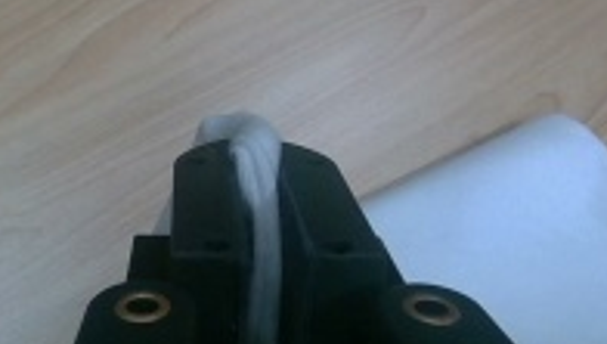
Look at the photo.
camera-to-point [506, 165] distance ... 277 millimeters
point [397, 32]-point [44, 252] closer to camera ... point [44, 252]
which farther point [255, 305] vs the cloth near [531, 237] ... the cloth near [531, 237]
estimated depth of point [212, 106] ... 269 millimeters
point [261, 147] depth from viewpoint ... 110 millimeters
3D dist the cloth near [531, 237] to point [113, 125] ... 162 millimeters
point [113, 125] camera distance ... 257 millimeters
